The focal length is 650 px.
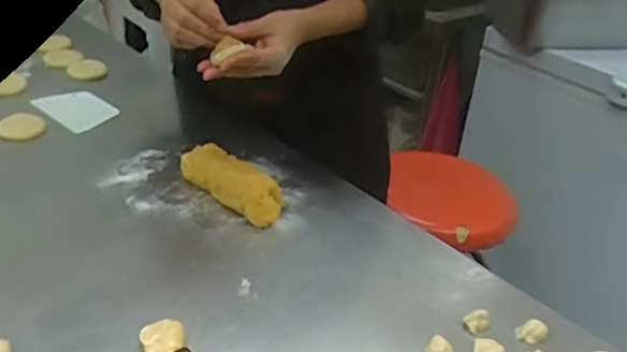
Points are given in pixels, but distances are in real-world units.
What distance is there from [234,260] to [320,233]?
0.399 ft

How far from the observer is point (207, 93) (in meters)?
1.138

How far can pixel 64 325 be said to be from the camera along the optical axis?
607mm

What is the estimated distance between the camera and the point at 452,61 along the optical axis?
6.739ft

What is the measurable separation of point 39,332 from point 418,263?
41.6 centimetres

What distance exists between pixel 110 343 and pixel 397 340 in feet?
0.902

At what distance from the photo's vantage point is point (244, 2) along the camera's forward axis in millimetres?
970

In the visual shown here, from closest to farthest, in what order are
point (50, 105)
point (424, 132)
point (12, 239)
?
point (12, 239) → point (50, 105) → point (424, 132)

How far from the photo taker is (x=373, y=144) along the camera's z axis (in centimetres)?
115.0

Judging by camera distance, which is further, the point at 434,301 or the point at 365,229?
the point at 365,229

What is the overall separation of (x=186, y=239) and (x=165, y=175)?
0.153m

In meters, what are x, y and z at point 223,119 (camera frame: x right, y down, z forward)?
(-0.155, -0.097, 1.129)

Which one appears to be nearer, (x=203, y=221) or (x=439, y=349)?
(x=439, y=349)

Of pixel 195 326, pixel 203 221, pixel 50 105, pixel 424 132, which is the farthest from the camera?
pixel 424 132

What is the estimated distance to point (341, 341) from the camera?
0.642 meters

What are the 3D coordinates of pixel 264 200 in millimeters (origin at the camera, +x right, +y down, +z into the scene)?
(-59, 29, 788)

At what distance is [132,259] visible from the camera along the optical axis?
2.301 feet

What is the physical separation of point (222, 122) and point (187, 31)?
0.369 m

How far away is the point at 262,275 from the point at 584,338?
0.351 metres

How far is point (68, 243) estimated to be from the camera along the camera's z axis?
0.711 meters

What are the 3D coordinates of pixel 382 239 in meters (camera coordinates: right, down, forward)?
(0.085, 0.079, 0.805)

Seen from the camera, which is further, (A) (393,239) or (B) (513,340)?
(A) (393,239)

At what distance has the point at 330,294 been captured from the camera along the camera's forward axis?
27.79 inches
